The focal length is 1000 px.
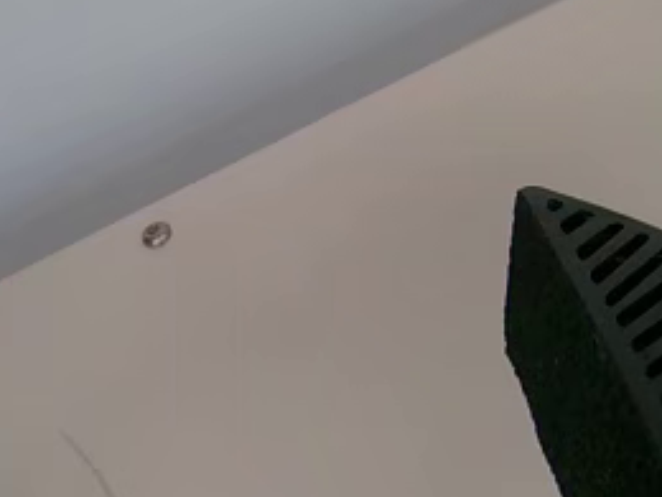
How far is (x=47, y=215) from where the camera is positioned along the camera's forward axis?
49.8cm

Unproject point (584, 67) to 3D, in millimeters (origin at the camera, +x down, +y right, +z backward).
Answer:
(-80, 112, -442)

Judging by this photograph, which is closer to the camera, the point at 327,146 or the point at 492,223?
the point at 492,223

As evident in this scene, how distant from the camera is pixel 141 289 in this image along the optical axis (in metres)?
0.432

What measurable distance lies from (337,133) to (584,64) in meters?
0.114

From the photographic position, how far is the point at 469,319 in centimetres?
38.3

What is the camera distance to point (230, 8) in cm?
46.1

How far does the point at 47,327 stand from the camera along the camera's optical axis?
0.433 m

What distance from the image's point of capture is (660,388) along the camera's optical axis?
0.093 meters

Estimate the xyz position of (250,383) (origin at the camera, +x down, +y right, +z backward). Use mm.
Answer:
(52, -32, -390)

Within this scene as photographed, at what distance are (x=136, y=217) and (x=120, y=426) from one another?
0.106 meters

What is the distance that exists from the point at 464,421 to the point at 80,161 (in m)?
0.238

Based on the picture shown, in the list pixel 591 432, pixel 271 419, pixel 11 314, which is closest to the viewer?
pixel 591 432

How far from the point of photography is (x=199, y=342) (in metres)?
0.408

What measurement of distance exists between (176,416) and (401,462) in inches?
3.63

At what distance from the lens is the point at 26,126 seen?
0.462 metres

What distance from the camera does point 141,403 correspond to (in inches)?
15.64

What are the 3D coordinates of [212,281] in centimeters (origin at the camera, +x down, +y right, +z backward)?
(1.4, -5.1, -42.5)

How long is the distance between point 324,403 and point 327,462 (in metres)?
0.023

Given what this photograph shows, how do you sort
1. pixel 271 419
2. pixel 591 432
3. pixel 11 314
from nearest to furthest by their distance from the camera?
pixel 591 432
pixel 271 419
pixel 11 314

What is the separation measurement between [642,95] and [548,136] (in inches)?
1.73

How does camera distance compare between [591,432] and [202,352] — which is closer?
[591,432]

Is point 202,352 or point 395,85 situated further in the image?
point 395,85
